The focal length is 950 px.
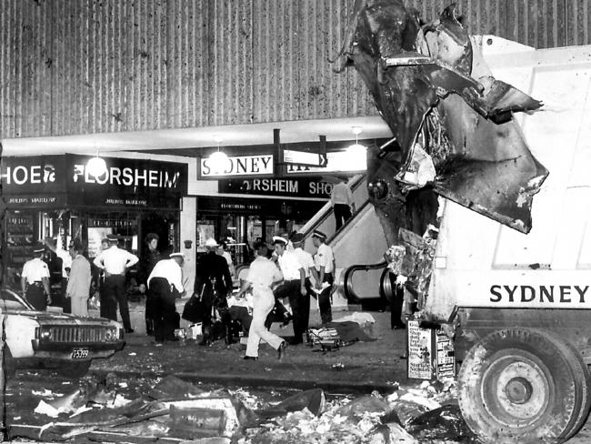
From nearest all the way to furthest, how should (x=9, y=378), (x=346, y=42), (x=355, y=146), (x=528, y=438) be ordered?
(x=528, y=438), (x=346, y=42), (x=9, y=378), (x=355, y=146)

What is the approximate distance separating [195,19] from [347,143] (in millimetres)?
4728

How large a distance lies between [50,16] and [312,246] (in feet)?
34.4

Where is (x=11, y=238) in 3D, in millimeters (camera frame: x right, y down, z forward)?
(-6847, 405, 22953)

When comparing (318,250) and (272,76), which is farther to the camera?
(318,250)

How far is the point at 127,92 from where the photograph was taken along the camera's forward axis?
1484 centimetres

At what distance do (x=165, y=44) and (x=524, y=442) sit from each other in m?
8.77

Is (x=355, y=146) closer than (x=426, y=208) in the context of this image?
No

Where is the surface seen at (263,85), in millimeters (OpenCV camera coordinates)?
(-466, -1963, 13758)

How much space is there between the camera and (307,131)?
1574 centimetres

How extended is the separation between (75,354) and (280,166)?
195 inches

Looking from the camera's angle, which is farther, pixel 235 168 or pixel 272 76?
pixel 235 168

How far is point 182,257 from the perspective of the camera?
1741 cm

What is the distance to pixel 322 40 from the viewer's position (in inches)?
523

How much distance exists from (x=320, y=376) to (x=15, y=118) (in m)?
7.17

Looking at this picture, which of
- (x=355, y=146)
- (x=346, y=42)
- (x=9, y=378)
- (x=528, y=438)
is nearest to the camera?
(x=528, y=438)

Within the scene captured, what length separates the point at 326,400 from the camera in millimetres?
10969

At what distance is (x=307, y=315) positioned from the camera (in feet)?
54.1

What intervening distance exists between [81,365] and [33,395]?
1.08m

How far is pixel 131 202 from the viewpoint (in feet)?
73.7

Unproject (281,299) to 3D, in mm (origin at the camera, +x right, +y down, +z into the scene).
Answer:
(-252, 1389, 17016)

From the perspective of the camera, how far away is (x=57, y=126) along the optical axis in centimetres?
1569

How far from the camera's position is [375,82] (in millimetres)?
9719
